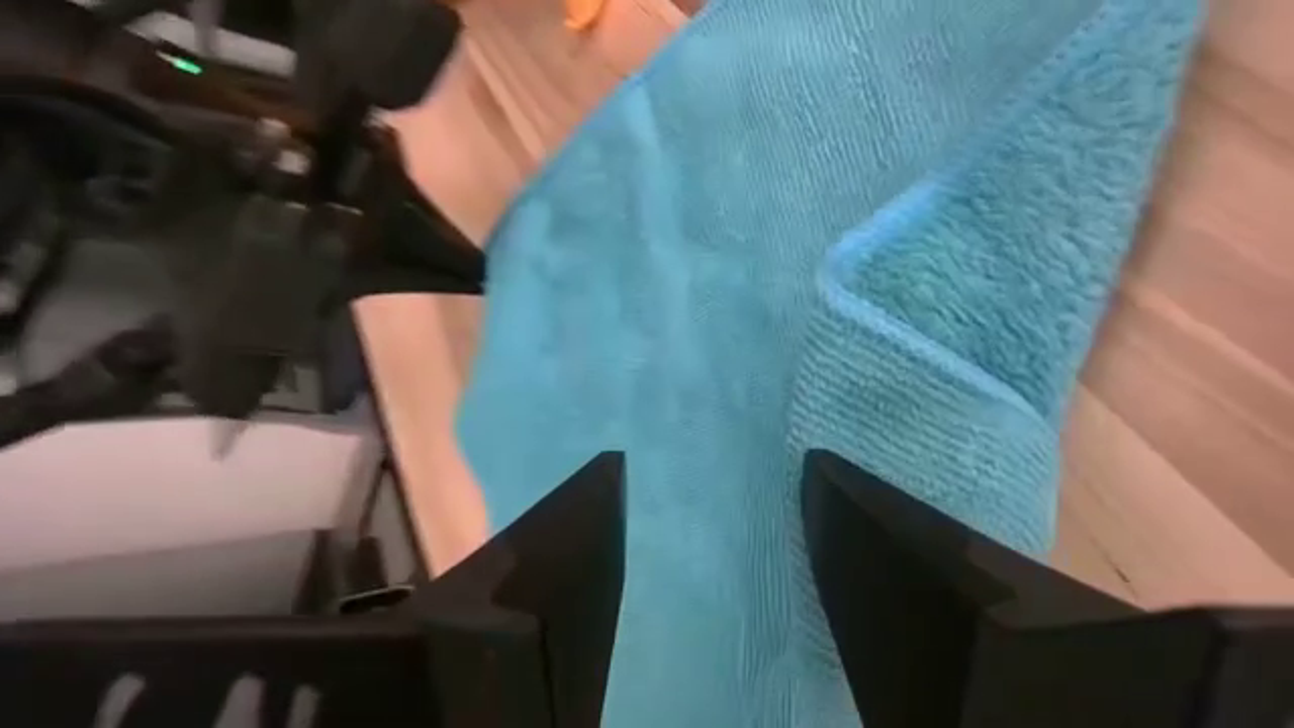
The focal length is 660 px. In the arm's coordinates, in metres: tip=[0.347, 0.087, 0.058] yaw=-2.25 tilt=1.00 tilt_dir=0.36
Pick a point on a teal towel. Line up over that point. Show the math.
Teal towel: pixel (805, 251)
Where the gripper would land: (930, 464)
Error right in the image ≈ -0.031 m
Error up in the image ≈ 0.055 m
Image right, in the arm's axes = (cos(yaw), sin(yaw)) = (cos(-2.25), sin(-2.25)) = (-0.628, -0.778)
Image up, in the arm's axes = (-sin(yaw), cos(yaw)) = (0.778, -0.628)
Move = error right * image right + error up * image up = -0.031 * (-0.628, -0.778) + 0.055 * (0.778, -0.628) = (0.062, -0.010) m
Goal = tip + move = (0.347, 0.087) + (0.062, -0.010) = (0.409, 0.077) m
Distance to move = sqrt(0.062^2 + (-0.010)^2) = 0.063 m
Lined up before the move (within 0.02 m)? 0.063 >= 0.02, so no
